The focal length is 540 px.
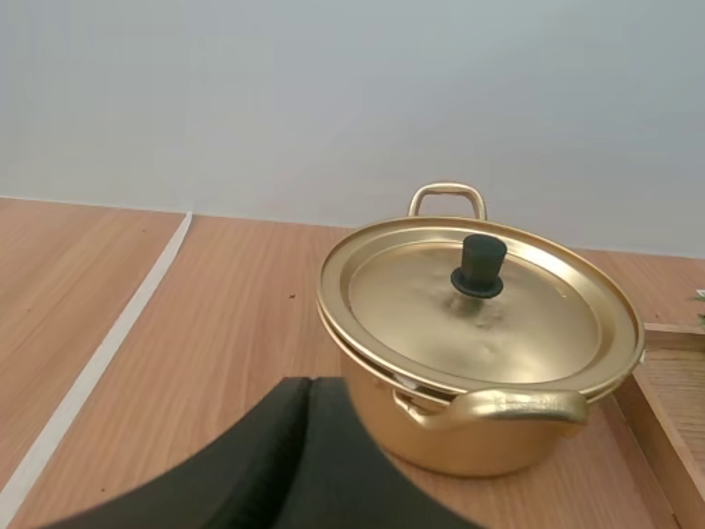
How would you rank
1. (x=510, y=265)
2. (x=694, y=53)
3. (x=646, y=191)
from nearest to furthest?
(x=510, y=265) → (x=694, y=53) → (x=646, y=191)

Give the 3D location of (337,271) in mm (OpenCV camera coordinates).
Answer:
(-7, 4, 281)

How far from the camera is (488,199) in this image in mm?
482

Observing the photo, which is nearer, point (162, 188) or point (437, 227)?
point (437, 227)

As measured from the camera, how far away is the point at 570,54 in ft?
1.354

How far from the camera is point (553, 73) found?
1.381 feet

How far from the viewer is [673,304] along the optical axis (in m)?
0.427

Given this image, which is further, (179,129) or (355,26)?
(179,129)

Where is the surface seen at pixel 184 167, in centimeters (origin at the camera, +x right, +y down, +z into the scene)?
(-14.8, -8.5, 48.0)

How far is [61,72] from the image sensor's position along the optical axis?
1.451 feet

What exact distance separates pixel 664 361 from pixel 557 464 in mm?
126

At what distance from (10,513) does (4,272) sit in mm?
217

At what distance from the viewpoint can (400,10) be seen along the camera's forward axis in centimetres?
40.3

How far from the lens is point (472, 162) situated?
0.464m

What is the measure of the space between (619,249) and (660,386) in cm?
20.6

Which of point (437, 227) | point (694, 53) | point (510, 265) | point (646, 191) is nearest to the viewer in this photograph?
point (510, 265)

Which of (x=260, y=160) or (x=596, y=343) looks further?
(x=260, y=160)

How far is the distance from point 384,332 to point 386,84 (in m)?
0.255

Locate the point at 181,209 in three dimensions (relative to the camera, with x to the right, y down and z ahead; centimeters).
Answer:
(-15.7, -5.1, 50.2)

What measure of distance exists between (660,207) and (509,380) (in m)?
0.341

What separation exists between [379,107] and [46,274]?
0.939ft

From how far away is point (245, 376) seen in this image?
1.063 feet

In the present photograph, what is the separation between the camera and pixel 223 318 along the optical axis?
371mm
